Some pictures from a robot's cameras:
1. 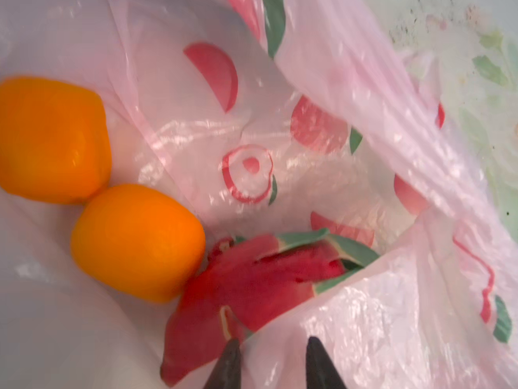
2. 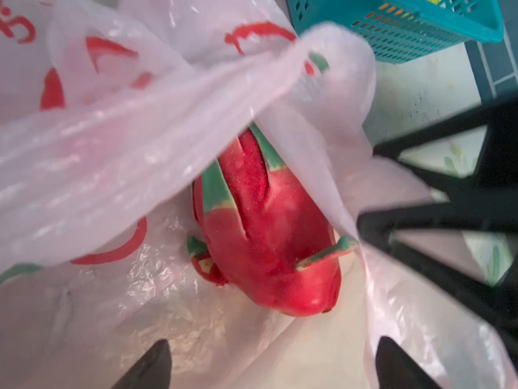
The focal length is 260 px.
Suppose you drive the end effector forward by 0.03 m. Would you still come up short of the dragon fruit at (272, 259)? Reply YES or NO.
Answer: YES
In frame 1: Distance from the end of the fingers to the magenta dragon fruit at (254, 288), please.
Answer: 0.041 m
